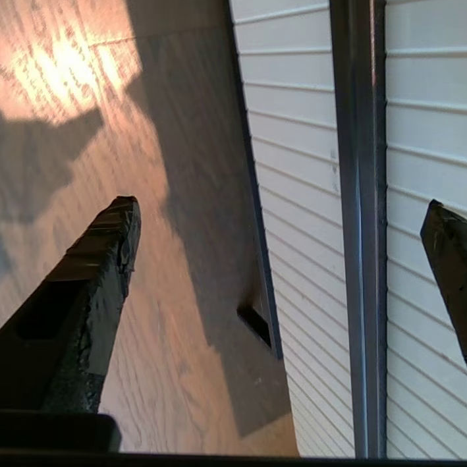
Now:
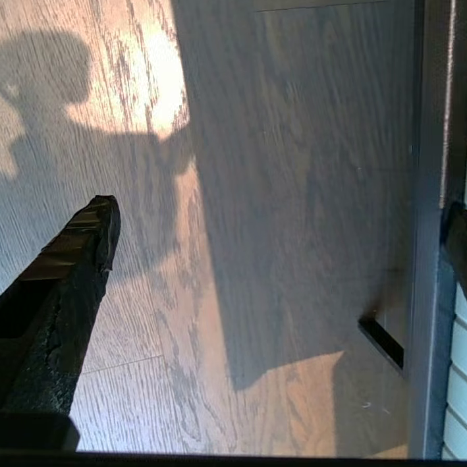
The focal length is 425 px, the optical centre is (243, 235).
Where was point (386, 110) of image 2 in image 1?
[229, 123]
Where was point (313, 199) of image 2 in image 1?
[175, 210]
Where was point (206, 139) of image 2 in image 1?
[60, 167]
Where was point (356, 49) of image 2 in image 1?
[192, 72]
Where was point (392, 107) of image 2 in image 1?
[234, 119]
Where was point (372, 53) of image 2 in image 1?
[208, 74]
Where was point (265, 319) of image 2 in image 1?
[149, 323]
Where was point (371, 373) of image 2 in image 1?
[257, 353]
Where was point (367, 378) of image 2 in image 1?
[254, 358]
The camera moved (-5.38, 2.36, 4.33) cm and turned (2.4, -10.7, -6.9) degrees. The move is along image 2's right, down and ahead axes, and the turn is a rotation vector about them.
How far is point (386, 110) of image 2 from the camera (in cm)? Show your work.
Same point in image 1: (229, 123)
Lens distortion: small
Corrected for the turn = (229, 123) rotated by (-2.4, 10.7, 6.9) degrees = (321, 144)
Parallax in x = 321 - 386 = -65 px
Pixels from centre = 321 - 243 = 78 px
Depth = (focal length * move right - pixels from centre * move ahead) / parallax = (425 * (-5.38) - 78 * 4.33) / (-65) = (-2286.5 - 337.74) / (-65) = -2624.24 / (-65) = 40.4 cm
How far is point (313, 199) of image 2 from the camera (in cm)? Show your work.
Same point in image 1: (175, 210)
Lens distortion: small
Corrected for the turn = (175, 210) rotated by (-2.4, 10.7, 6.9) degrees = (257, 225)
Parallax in x = 257 - 313 = -56 px
Pixels from centre = 257 - 243 = 14 px
Depth = (focal length * move right - pixels from centre * move ahead) / parallax = (425 * (-5.38) - 14 * 4.33) / (-56) = (-2286.5 - 60.62) / (-56) = -2347.12 / (-56) = 41.9 cm
